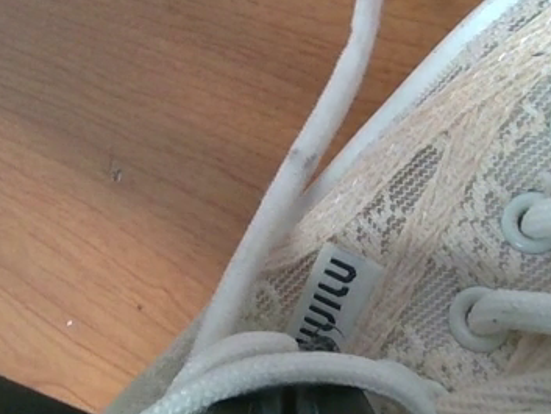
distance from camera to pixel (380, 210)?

9.5 centimetres

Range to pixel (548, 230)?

8.0 centimetres

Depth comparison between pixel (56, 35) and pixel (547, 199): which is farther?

pixel (56, 35)

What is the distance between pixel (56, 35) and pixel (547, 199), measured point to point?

18.6 centimetres

